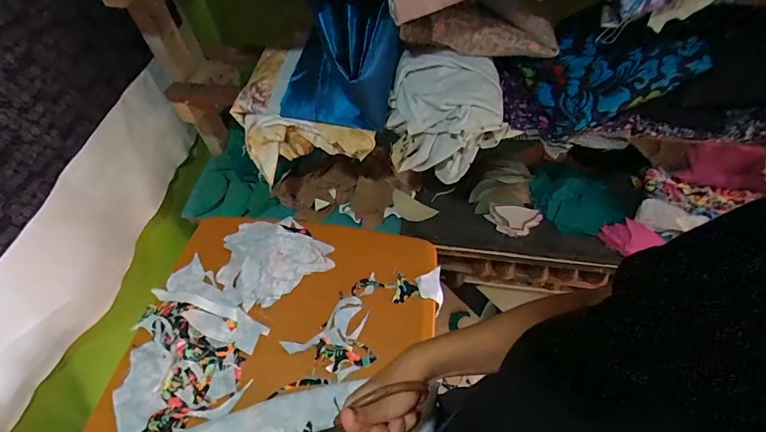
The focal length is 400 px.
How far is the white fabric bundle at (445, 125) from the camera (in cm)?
67.3
